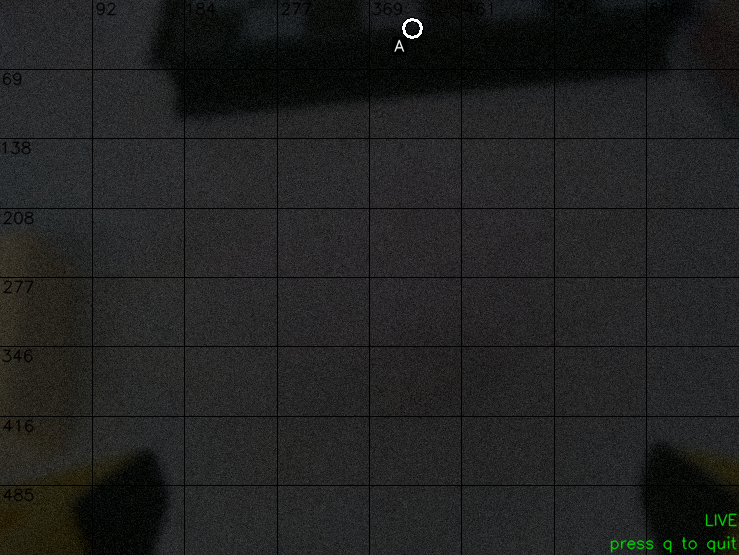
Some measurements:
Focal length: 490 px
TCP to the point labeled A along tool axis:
29.7 cm
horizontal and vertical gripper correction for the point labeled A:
right by 0.9 cm, then up by 8.6 cm
